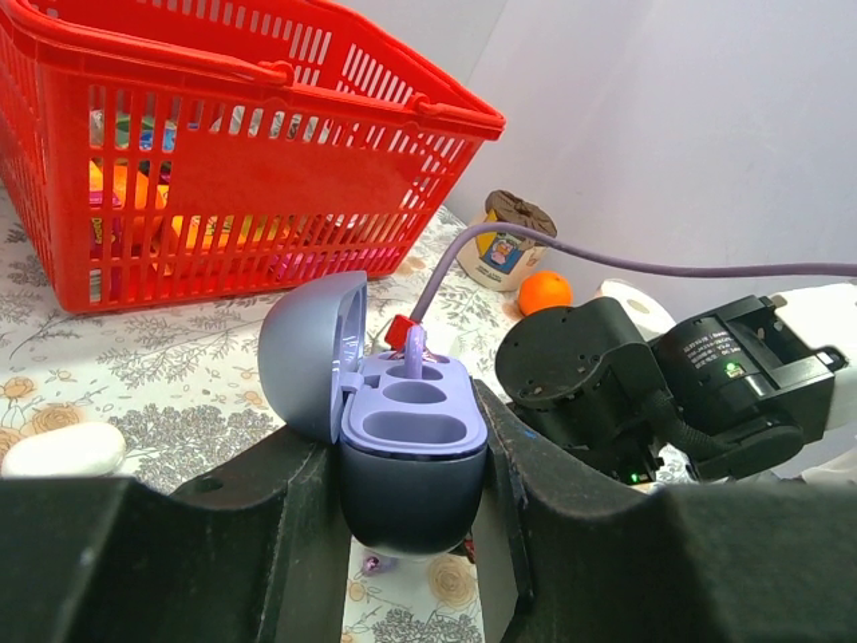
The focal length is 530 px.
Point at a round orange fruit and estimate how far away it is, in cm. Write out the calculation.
Position in the image: (545, 288)
Edges: (519, 296), (569, 285)
Apparent span = √((569 - 519)² + (296 - 285)²) = 51 px
True span ≈ 7.2 cm
Depth = focal length × true span / apparent span = 530 × 7.2 / 51 = 74.8 cm
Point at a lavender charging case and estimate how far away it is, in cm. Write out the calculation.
Position in the image: (409, 436)
Edges: (303, 285), (464, 538)
Apparent span = √((464 - 303)² + (538 - 285)²) = 300 px
True span ≈ 5.6 cm
Depth = focal length × true span / apparent span = 530 × 5.6 / 300 = 9.9 cm
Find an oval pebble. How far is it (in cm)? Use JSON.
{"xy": [87, 449], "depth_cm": 33.5}
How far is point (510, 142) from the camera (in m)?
0.91
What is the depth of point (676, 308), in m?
0.77
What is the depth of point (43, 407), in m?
0.37
